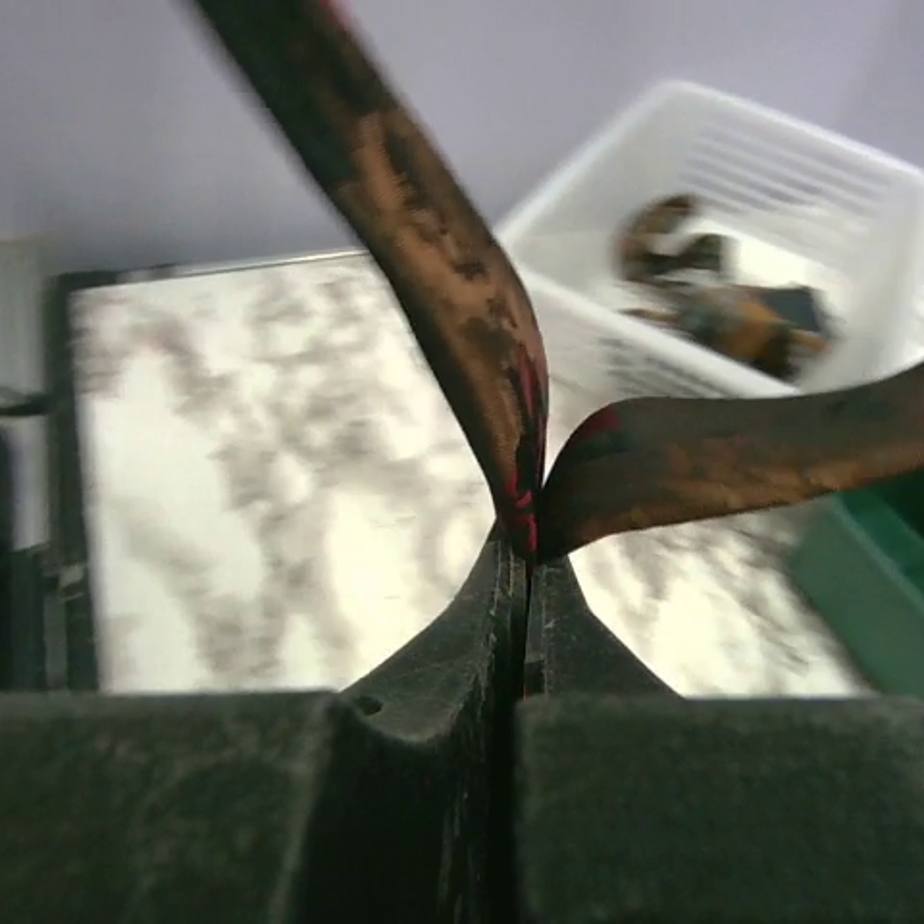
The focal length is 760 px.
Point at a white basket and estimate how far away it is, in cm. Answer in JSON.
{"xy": [821, 210], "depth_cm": 67.9}
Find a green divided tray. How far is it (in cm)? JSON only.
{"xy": [890, 588], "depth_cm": 38.9}
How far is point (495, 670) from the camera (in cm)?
8.5
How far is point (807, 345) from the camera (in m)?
0.58
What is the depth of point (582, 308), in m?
0.45
